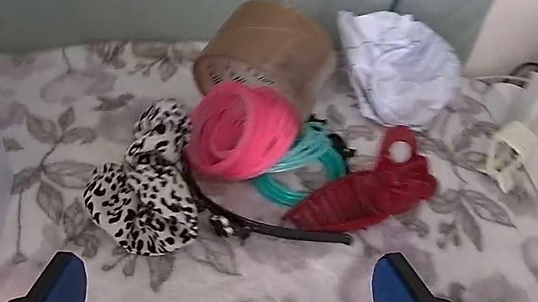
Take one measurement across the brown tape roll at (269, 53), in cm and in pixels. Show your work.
True span ~ 8.3 cm
Edges: (210, 40), (331, 74)
Span in the image = sqrt((331 - 210)**2 + (74 - 40)**2) = 126 px
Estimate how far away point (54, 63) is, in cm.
36.3
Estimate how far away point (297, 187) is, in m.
0.270
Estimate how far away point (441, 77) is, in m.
0.285
